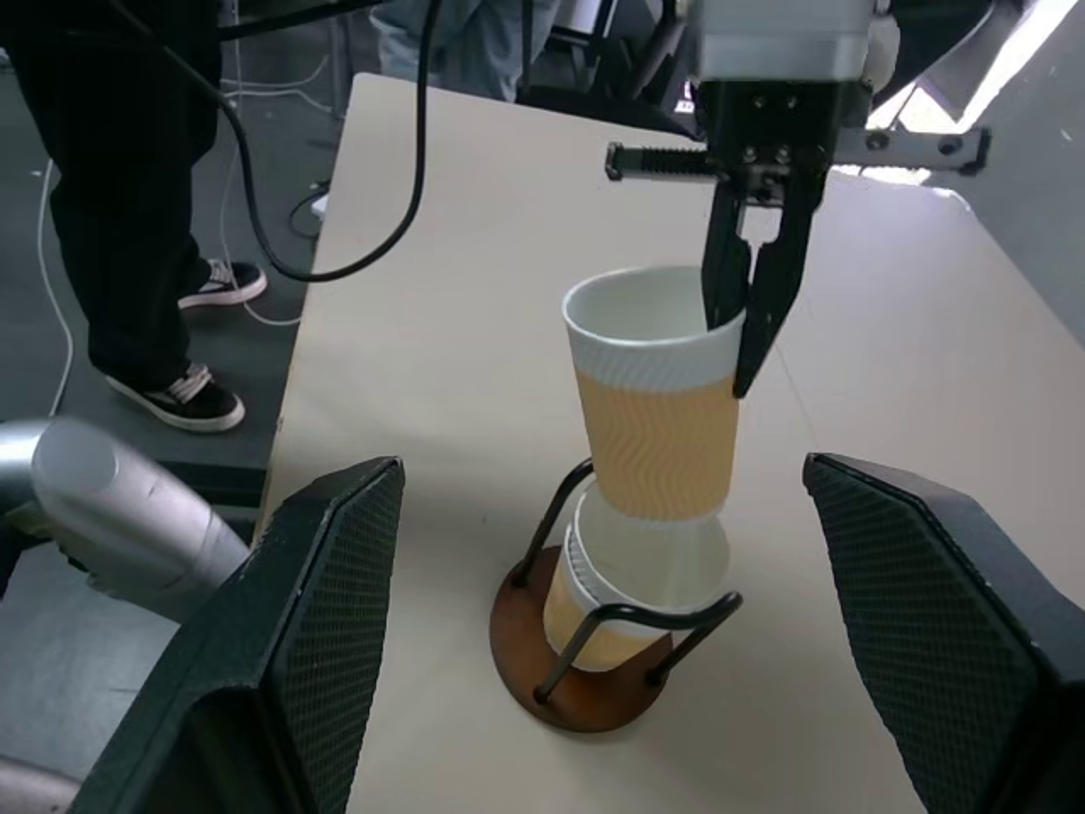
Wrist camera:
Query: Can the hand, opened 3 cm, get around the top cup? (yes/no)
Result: No
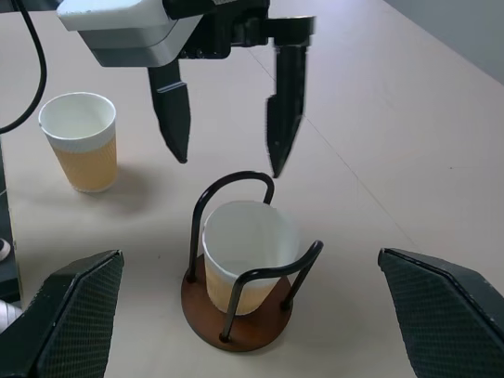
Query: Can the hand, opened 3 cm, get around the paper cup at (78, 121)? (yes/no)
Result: No
